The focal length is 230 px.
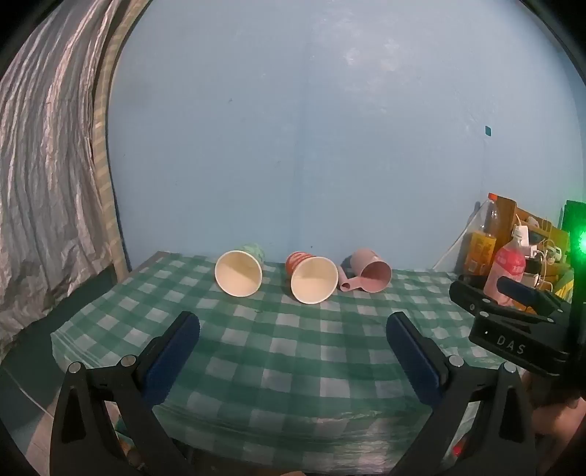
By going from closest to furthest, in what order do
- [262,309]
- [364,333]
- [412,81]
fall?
[364,333]
[262,309]
[412,81]

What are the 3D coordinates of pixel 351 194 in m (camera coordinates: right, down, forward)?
(0.142, -0.122, 0.508)

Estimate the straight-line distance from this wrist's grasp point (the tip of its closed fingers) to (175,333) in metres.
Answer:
0.069

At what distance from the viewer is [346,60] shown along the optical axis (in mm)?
389

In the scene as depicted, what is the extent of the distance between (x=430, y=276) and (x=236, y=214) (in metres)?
0.544

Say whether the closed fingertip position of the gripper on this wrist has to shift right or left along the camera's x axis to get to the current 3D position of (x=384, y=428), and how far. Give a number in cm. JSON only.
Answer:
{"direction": "right", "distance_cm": 10.2}

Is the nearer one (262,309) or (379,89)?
(262,309)

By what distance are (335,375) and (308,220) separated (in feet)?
1.184

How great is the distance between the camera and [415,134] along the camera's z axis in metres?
0.451

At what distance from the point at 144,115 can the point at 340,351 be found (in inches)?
26.92

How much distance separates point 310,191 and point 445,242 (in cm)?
42.5

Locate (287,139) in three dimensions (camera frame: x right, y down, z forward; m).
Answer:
(-0.008, -0.239, 0.464)

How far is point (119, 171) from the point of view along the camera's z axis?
0.472 metres

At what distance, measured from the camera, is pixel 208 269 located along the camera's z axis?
482 millimetres

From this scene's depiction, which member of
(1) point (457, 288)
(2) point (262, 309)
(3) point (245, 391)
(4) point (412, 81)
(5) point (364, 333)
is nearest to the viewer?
(1) point (457, 288)

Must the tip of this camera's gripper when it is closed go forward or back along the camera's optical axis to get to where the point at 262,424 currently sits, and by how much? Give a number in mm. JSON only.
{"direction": "forward", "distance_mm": 44}

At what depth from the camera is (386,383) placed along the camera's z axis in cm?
22.9

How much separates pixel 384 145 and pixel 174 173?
0.514m

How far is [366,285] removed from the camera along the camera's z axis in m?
0.465

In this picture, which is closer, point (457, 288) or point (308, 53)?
point (457, 288)

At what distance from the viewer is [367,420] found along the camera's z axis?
0.181 meters

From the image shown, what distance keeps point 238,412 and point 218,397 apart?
2.9 cm

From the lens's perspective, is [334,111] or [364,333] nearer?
[364,333]

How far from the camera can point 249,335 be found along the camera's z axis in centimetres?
30.4

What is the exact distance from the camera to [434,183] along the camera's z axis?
1.616 ft

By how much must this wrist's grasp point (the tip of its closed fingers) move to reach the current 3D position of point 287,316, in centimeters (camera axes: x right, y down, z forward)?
(-0.6, 7.9, 22.7)

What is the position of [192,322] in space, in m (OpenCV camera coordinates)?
(-0.048, 0.037, 0.098)
